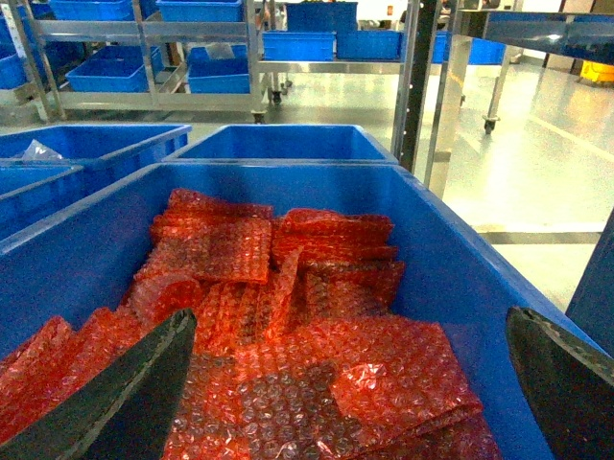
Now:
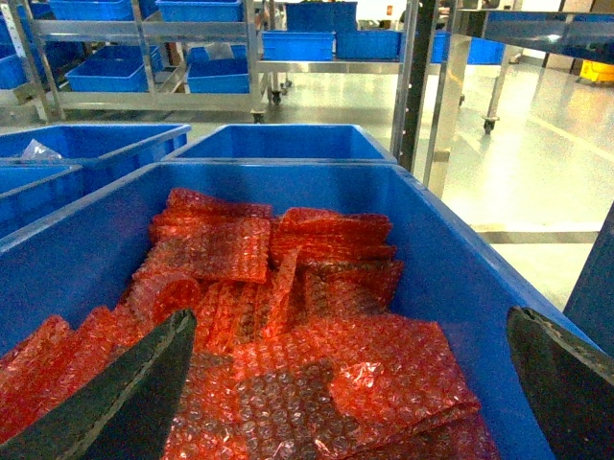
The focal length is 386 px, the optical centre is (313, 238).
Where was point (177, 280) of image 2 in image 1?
[178, 281]
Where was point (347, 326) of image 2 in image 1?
[349, 327]
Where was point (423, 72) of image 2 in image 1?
[424, 72]
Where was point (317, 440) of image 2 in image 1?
[319, 442]
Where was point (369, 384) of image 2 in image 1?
[372, 386]
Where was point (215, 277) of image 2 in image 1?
[216, 278]
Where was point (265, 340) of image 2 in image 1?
[267, 341]
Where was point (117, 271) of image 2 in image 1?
[118, 272]
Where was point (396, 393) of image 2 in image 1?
[399, 394]
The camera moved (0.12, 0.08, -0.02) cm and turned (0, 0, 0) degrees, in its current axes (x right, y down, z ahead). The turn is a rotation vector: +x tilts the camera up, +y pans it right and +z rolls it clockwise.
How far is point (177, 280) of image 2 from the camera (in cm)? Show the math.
Match in image 1: (178, 281)
Lens distortion: small
Corrected for the turn = (178, 281) rotated by (0, 0, 0) degrees = (178, 281)
Parallax in x = 178 - 177 = 1 px, too small to triangulate
Depth ≈ 33.4 cm
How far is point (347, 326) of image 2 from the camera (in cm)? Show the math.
Match in image 1: (349, 327)
Lens distortion: small
Corrected for the turn = (349, 327) rotated by (0, 0, 0) degrees = (349, 327)
Parallax in x = 349 - 347 = 2 px, too small to triangulate
Depth ≈ 28.8 cm
